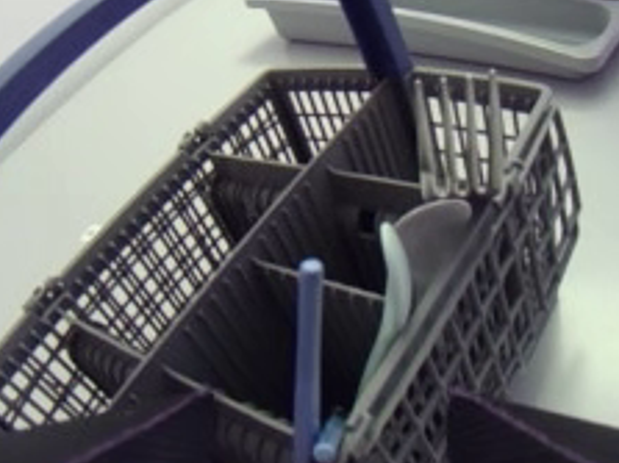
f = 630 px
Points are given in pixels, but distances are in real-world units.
[request] What's the as-the-crow-flies distance from the spot at pixel [337, 378] to the spot at pixel [68, 40]? A rough figure will do.
[reply] 17 cm
[request] Does the spot at pixel [137, 120] lie farther from the camera than the spot at pixel [337, 378]? (Y/N)
[reply] Y
[request] Identify the one closer to the camera: the spot at pixel [539, 148] or the spot at pixel [234, 162].
[reply] the spot at pixel [539, 148]
[request] What is the true 3D distance from the spot at pixel [234, 162] to the spot at pixel [256, 367]? A rough figure will do.
[reply] 10 cm
[request] Checking: how far is the spot at pixel [137, 120] from the spot at pixel [539, 148]? A rough figure will do.
[reply] 47 cm
[request] As seen in the photo, which lies farther from the camera: the spot at pixel [68, 40] or the spot at pixel [256, 367]?
[reply] the spot at pixel [256, 367]
[request] depth of the spot at pixel [564, 342]
A rough figure will do.
[reply] 28 cm
